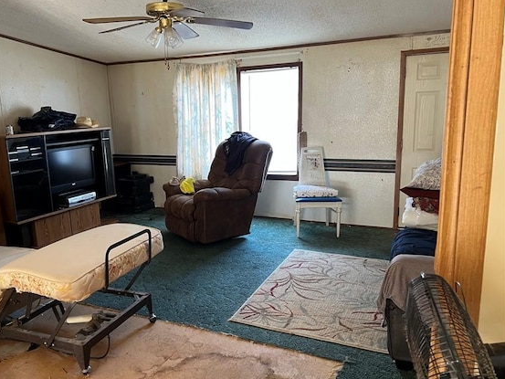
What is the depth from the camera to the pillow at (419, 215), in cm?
262.7
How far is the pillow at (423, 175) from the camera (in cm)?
279.7
